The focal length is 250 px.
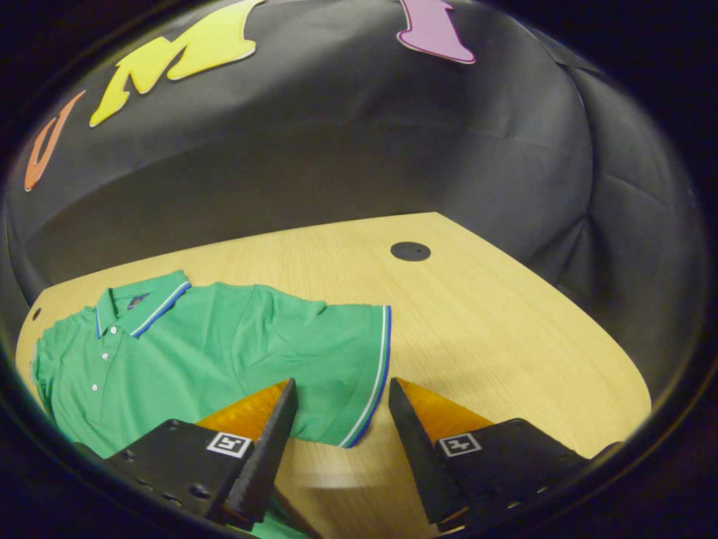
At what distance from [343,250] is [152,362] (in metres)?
0.268

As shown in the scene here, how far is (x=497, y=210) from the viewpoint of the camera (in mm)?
382

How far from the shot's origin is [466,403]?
0.131 m

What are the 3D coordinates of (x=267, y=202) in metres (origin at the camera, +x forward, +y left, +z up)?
(0.337, 0.139, 0.118)

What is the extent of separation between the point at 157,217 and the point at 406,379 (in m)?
0.432

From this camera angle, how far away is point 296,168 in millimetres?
308

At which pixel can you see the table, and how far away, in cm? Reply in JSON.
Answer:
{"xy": [499, 322], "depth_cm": 19.4}

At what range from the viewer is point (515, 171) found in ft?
1.087

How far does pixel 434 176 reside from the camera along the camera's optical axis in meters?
0.366

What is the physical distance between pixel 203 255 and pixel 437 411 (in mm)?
382

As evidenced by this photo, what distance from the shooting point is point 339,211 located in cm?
38.4

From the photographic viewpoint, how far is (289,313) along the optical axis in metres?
0.214

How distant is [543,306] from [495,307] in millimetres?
69

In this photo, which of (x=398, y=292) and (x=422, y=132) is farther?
(x=422, y=132)

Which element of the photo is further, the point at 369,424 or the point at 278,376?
the point at 278,376

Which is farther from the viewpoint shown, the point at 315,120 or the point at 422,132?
the point at 422,132

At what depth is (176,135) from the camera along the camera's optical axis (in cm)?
20.6

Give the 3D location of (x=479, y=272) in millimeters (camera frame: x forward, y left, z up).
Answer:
(262, -144, -4)
